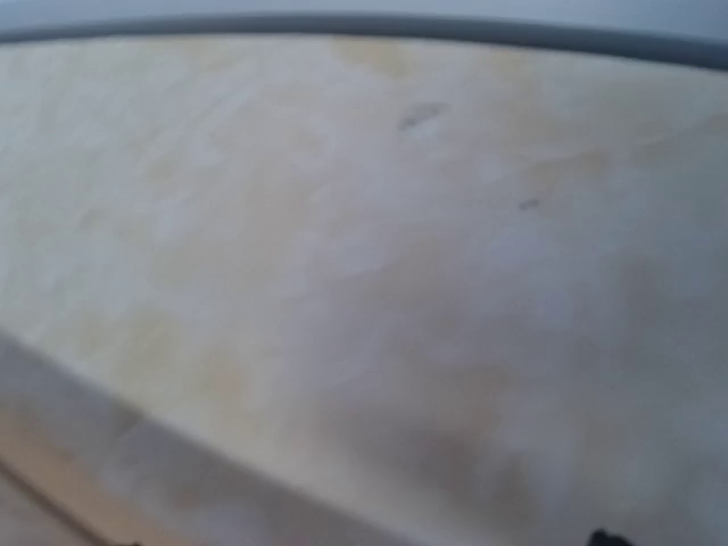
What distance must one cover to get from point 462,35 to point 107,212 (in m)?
0.113

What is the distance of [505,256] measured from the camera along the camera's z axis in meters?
0.120

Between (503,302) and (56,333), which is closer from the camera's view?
(503,302)

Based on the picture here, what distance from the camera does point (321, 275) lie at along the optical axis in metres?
0.135

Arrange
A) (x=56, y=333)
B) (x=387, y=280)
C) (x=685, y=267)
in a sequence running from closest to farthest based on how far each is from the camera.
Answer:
(x=685, y=267) < (x=387, y=280) < (x=56, y=333)

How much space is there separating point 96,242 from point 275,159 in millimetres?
63

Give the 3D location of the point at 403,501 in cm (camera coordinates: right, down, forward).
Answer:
(0.9, 4.7, 11.6)

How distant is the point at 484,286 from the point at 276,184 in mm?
59

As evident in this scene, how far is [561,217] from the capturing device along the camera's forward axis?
118 millimetres

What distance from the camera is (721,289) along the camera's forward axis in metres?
0.103

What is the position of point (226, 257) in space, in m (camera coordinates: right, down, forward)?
(-0.033, -0.004, 0.145)

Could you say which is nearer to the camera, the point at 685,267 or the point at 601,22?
the point at 685,267

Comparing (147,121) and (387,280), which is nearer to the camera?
(387,280)

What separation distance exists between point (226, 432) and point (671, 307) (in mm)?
102

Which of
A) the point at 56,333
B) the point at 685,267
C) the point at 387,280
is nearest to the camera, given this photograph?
the point at 685,267

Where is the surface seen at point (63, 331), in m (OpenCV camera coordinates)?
(-0.088, 0.017, 0.161)

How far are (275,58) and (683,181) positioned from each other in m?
0.109

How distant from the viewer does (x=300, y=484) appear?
12.5cm

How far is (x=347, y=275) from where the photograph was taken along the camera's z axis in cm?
13.2

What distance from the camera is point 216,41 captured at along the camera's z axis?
0.165 m

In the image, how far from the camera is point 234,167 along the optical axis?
151 millimetres

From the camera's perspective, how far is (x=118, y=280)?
15.7 centimetres

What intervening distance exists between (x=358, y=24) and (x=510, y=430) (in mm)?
112
